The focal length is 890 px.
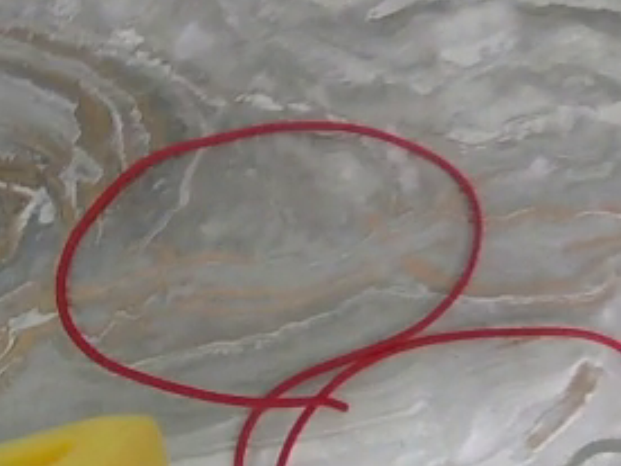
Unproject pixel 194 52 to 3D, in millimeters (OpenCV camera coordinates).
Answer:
(-26, -41, 207)

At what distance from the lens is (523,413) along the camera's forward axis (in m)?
0.198

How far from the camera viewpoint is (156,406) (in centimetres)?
19.2

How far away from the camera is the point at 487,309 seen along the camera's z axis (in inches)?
7.96

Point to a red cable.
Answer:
(268,269)

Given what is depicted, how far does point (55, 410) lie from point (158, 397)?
0.019 m

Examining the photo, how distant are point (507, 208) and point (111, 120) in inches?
3.62

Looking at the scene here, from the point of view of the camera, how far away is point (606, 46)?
0.718ft

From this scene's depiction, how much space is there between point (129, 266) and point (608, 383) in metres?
0.110

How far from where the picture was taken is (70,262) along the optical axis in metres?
0.196

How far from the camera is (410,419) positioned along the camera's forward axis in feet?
0.642

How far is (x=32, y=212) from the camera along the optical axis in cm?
19.7

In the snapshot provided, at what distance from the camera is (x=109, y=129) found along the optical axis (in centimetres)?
20.2

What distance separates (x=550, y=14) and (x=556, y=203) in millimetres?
51

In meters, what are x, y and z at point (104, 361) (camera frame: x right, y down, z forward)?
(-0.041, 0.025, 0.192)
